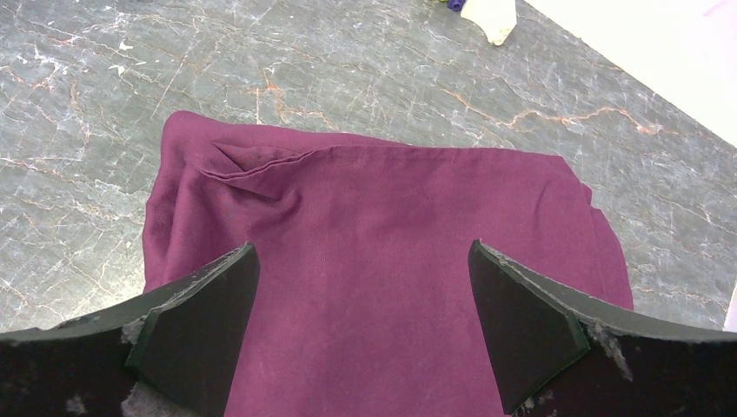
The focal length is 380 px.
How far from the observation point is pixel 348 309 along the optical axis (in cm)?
24.3

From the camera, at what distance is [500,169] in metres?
0.266

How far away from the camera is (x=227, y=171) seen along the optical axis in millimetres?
223

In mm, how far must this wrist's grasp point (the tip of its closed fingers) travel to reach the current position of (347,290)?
104

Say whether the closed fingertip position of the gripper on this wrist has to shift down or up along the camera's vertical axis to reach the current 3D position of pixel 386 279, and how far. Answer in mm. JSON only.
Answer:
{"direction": "down", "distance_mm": 30}

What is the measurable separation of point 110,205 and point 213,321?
0.792 ft

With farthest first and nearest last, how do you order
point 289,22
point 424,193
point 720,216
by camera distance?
point 720,216
point 289,22
point 424,193

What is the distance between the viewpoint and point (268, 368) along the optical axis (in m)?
0.220

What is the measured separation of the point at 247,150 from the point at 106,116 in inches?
6.47

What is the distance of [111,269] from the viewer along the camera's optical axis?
10.76 inches

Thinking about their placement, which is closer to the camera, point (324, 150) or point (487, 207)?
point (324, 150)

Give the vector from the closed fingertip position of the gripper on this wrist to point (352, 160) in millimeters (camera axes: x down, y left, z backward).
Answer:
(-49, 8, -94)

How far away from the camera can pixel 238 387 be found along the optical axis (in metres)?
0.214

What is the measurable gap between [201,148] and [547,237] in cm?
23.3

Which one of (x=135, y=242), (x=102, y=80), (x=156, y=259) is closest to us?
(x=156, y=259)

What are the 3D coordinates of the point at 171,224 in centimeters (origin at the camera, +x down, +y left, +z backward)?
(0.8, 10.7, -20.5)

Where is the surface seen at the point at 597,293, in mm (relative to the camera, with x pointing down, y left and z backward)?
(56, -155, -250)

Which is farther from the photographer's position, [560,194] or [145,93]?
[145,93]

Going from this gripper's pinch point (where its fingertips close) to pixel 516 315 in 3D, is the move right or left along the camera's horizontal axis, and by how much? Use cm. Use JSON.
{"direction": "right", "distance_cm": 4.3}

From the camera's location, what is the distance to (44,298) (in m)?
0.260

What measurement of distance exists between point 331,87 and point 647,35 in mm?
368

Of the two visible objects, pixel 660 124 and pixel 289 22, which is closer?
pixel 289 22

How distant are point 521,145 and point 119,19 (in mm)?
399

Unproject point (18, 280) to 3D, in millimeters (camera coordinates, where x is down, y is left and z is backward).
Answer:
(49, 243, -261)

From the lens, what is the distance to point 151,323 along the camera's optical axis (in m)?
0.076

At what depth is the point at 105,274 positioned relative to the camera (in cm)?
27.1

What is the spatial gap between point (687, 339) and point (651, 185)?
432mm
